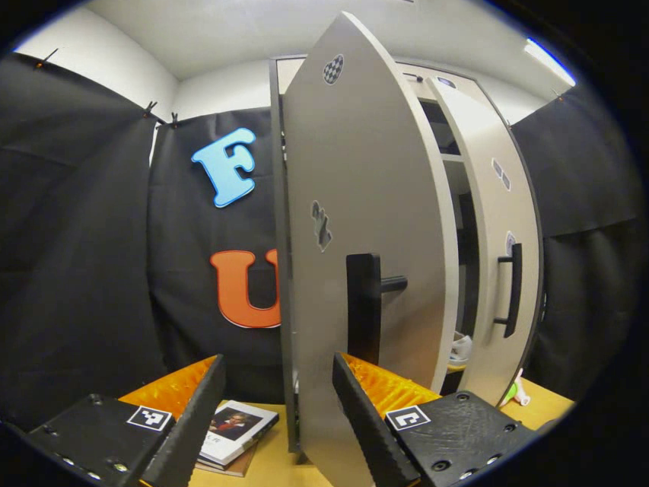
[request] Compare pixel 291,144 with pixel 171,396: which one is closer to the camera?
[reply] pixel 171,396
[request] Along the viewing direction, how far away is pixel 214,323 (millimetres)?
[reply] around 721 mm
[request] If you measured from the camera, how much farther would pixel 262,170 be than pixel 179,243 (millimetres)?
[reply] around 110 mm
[request] Could you check which is nearer to the camera, pixel 264,351 or pixel 192,402?
[reply] pixel 192,402
